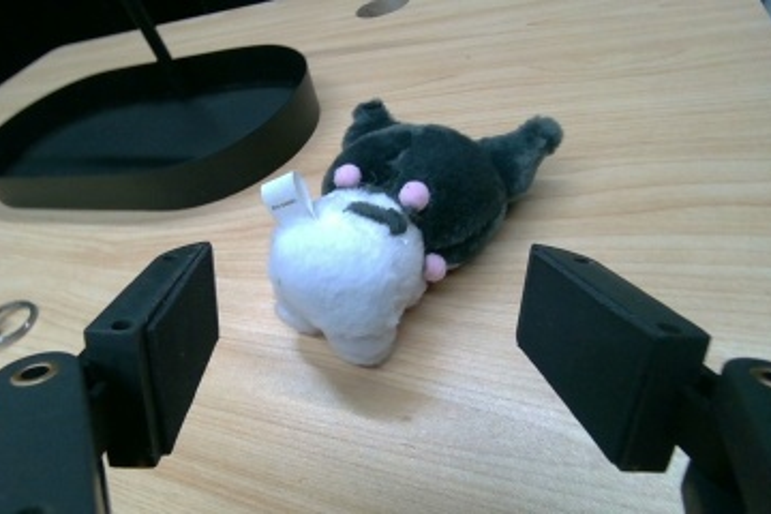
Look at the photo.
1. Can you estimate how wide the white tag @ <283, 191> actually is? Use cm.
1.3 centimetres
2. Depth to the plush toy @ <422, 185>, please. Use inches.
6.1 inches
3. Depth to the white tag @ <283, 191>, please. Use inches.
5.7 inches
